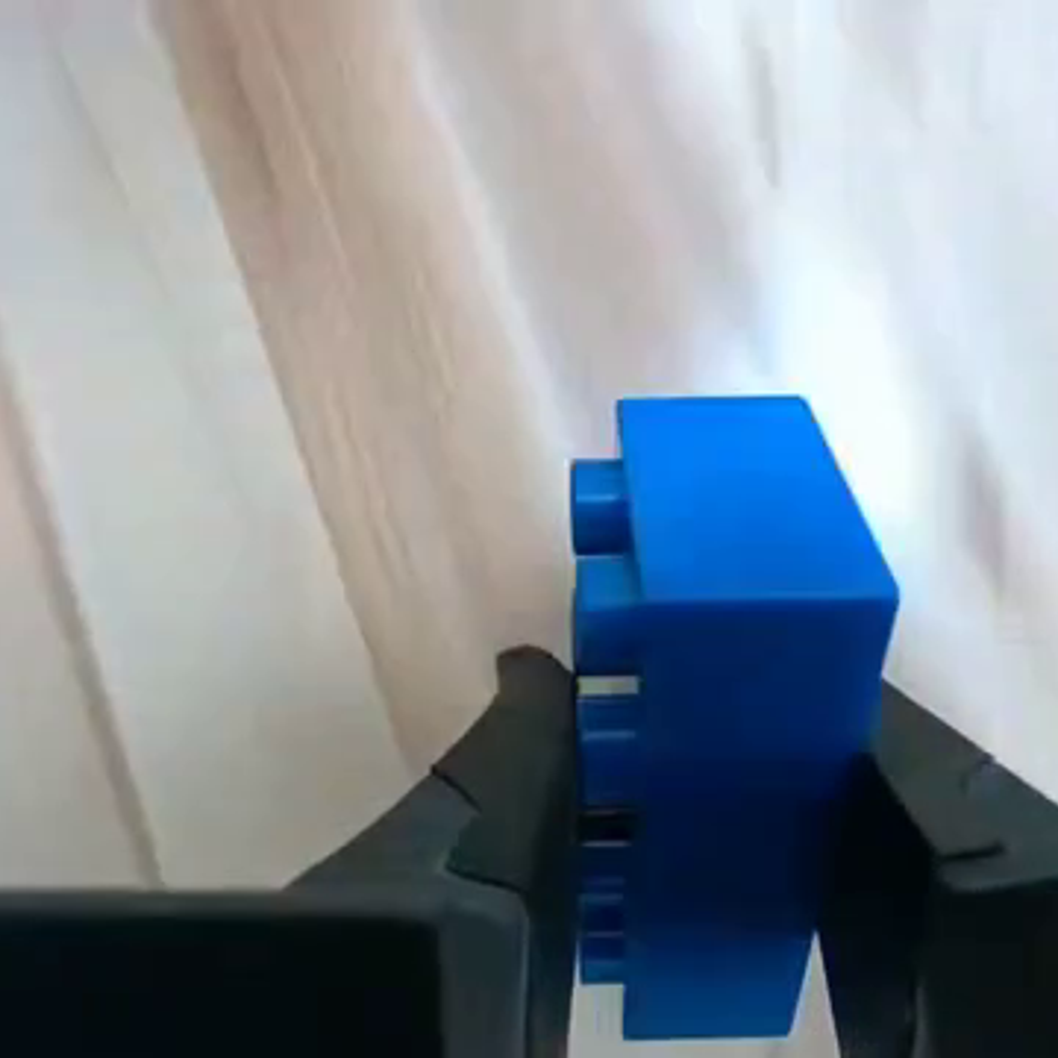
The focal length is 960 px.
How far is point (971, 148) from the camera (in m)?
0.158
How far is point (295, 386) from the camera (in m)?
0.160
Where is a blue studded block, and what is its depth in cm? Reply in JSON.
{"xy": [739, 592], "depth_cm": 7.4}
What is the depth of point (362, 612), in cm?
15.6
